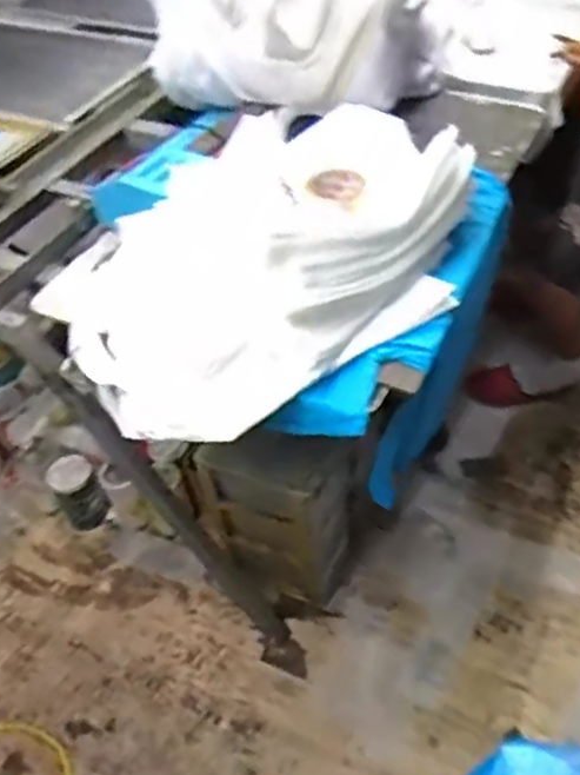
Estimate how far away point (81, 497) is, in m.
1.651
